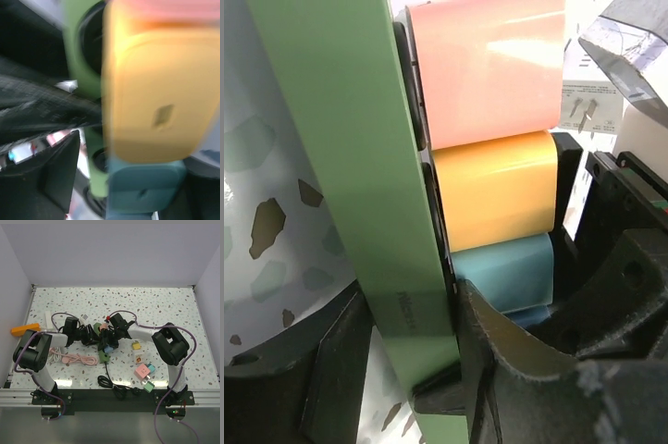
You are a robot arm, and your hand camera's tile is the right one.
1. Which of the blue plug at pixel (506, 268) and the pink plug at pixel (488, 70) has the smaller distance to the fingertips?
The closer one is the blue plug.
2. How far forward, along the gripper's axis, is the orange plug at pixel (496, 188) from the tips of the jaws (centimeters)?
Roughly 1.4 centimeters ahead of the tips.
3. Does the ray from the fingers go within 3 centimeters of the orange plug at pixel (496, 188)?
No
